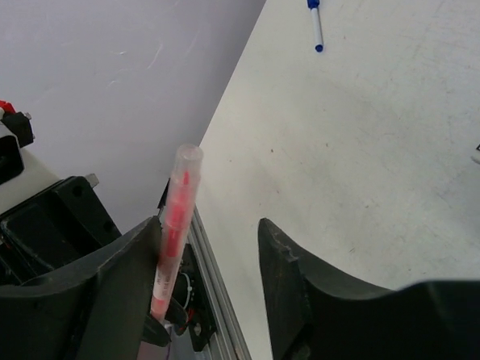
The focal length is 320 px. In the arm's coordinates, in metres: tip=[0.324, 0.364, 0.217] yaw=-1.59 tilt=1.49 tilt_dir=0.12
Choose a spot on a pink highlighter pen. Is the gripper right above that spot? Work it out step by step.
Pink highlighter pen: at (185, 179)
Going straight down, the gripper lands at: (434, 280)
Error right in the picture ~ 0.025 m (as if seen from straight overhead; perspective puts the point's pixel left of the landing spot)
Error up in the picture ~ 0.003 m
Picture right, in the arm's axes = (cos(yaw), sin(yaw)) = (cos(-1.59), sin(-1.59)) = (-0.019, -1.000)
Picture up, in the arm's axes = (-sin(yaw), cos(yaw)) = (1.000, -0.019)
Move = error right * picture right + error up * picture up = 0.025 * (-0.019, -1.000) + 0.003 * (1.000, -0.019) = (0.003, -0.025) m
Target = tip + move = (0.324, 0.364) + (0.003, -0.025) = (0.327, 0.339) m
Length of the move = sqrt(0.003**2 + (-0.025)**2) = 0.025 m
Lined up (within 0.02 m)? 0.025 >= 0.02, so no
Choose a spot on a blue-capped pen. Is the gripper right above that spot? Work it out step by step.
Blue-capped pen: at (317, 32)
Going straight down, the gripper lands at: (434, 280)
Error right in the picture ~ -0.032 m
Error up in the picture ~ 0.329 m
Picture right, in the arm's axes = (cos(yaw), sin(yaw)) = (cos(-1.59), sin(-1.59)) = (-0.019, -1.000)
Picture up, in the arm's axes = (-sin(yaw), cos(yaw)) = (1.000, -0.019)
Move = error right * picture right + error up * picture up = -0.032 * (-0.019, -1.000) + 0.329 * (1.000, -0.019) = (0.330, 0.026) m
Target = tip + move = (0.324, 0.364) + (0.330, 0.026) = (0.654, 0.390) m
Length of the move = sqrt(0.330**2 + 0.026**2) = 0.331 m
Lined up (within 0.02 m)? 0.331 >= 0.02, so no
